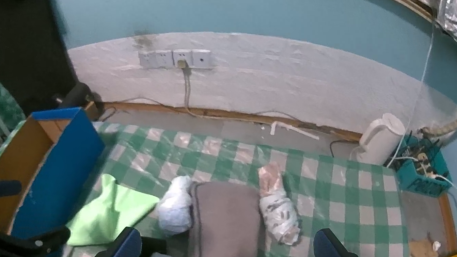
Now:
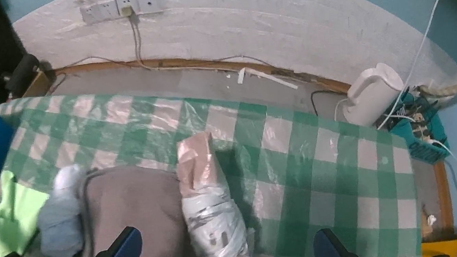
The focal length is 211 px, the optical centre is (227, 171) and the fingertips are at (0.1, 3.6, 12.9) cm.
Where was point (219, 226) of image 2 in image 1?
[285, 208]
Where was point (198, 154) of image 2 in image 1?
[271, 174]
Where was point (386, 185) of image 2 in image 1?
[378, 199]
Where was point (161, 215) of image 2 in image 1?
[249, 207]
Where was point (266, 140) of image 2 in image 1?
[303, 171]
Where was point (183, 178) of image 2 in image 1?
[264, 185]
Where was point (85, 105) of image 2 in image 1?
[184, 139]
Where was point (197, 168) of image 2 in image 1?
[271, 181]
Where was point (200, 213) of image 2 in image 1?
[275, 202]
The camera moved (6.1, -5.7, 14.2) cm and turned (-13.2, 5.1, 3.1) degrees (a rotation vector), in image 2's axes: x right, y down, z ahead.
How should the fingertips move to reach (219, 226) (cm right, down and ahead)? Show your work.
Match in image 1: (285, 208)
Lens distortion: small
Without the rotation = (285, 208) rotated by (13.2, -5.1, -3.1) degrees = (265, 156)
Parallax in y = 156 - 226 = -70 px
Pixels from centre = 156 - 171 = -15 px
Depth = (focal length · move down - pixels from centre · move ahead) / parallax = (211 · (-5.7) - (-15) · 14.2) / (-70) = (-1202.7 - (-213)) / (-70) = -989.7 / (-70) = 14.1 cm
Right of the camera = (x - centre x) · depth / focal length = (219 - 227) · 14.1 / 211 = -0.5 cm
Down from the camera = (y - centre y) · depth / focal length = (226 - 171) · 14.1 / 211 = 3.7 cm
From the fingertips = (right, down, depth) - fingertips = (-0.5, 3.7, 14.1) - (0.1, 3.6, 12.9) = (-0.6, 0.1, 1.2) cm
Between the fingers? maybe
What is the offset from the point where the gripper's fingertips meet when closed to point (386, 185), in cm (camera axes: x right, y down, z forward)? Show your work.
Match in image 1: (378, 199)
Lens distortion: too large to triangulate
Depth ≈ 20.4 cm
Right of the camera ≈ 19.5 cm
Down from the camera ≈ 1.6 cm
From the fingertips = (right, down, depth) - fingertips = (19.5, 1.6, 20.4) - (0.1, 3.6, 12.9) = (19.4, -2.0, 7.5) cm
Between the fingers? no
